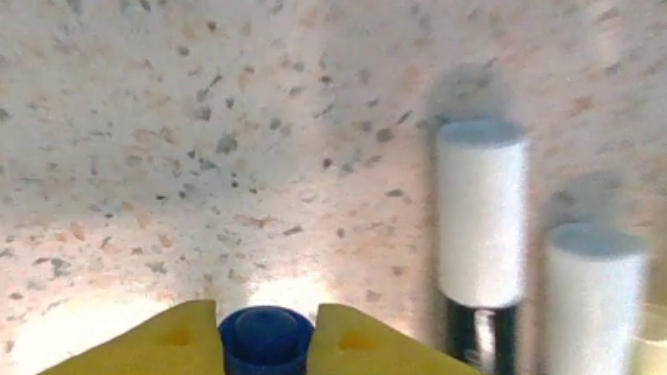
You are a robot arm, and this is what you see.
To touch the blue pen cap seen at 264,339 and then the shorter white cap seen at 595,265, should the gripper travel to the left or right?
right
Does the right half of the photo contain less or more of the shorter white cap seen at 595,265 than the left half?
more
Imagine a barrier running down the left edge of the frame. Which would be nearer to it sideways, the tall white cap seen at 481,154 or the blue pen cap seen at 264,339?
the blue pen cap
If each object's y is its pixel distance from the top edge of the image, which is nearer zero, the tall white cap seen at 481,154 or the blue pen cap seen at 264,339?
the tall white cap
